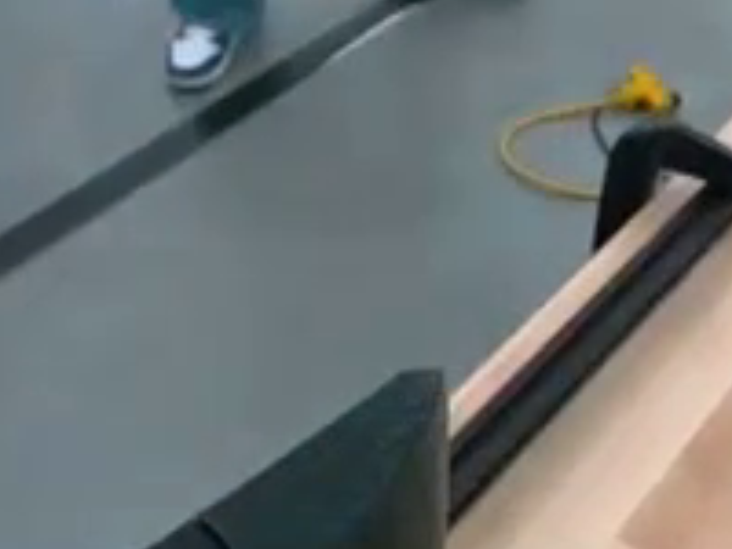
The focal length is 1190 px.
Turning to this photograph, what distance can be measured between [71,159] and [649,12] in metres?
1.110

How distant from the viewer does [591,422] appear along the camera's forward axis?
20.02 inches

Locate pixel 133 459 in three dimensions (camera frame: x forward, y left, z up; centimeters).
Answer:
(157.5, 28.5, -23.2)

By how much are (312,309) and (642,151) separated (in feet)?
3.867

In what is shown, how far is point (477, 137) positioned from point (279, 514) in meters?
1.962

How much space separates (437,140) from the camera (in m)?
2.011

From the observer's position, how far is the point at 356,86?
2.133 metres

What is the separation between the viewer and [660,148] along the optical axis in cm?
59.0

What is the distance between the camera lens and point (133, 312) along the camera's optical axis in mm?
1764

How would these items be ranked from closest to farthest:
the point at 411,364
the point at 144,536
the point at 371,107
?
the point at 144,536 < the point at 411,364 < the point at 371,107

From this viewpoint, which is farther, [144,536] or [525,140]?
[525,140]

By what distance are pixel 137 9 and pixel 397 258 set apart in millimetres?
854

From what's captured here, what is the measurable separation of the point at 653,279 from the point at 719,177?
0.072m

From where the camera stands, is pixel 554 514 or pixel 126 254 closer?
pixel 554 514

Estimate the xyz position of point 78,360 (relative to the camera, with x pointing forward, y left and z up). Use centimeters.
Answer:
(170.6, 38.2, -11.5)

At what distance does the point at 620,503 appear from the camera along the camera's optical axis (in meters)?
0.478

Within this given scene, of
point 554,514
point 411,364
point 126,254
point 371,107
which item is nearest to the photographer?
point 554,514

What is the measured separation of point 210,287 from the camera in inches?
70.57

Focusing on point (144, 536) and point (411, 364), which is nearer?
point (144, 536)

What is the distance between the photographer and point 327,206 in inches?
75.11

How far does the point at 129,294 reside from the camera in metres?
1.789

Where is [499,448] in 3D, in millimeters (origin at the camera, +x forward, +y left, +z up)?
(490, -56, -71)

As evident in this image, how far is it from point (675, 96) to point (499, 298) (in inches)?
24.00
